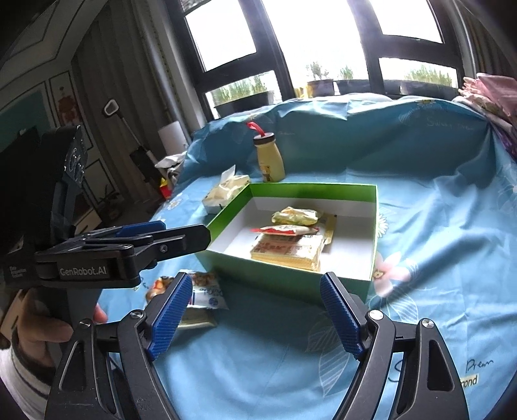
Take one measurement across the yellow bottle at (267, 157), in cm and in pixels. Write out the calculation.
Actual size ≈ 6.4 cm
Opposite edges: (258, 160), (280, 155)
Size in pixels = √((280 - 258)² + (160 - 155)²) = 23 px
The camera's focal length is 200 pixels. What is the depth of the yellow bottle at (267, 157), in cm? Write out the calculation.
Distance from the camera = focal length · actual size / size in pixels = 200 · 6.4 / 23 = 55.7 cm
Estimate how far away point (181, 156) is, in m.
0.891
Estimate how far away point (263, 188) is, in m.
0.428
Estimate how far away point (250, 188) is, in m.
0.444
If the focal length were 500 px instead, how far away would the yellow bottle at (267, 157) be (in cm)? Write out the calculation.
Distance from the camera = focal length · actual size / size in pixels = 500 · 6.4 / 23 = 139.1 cm
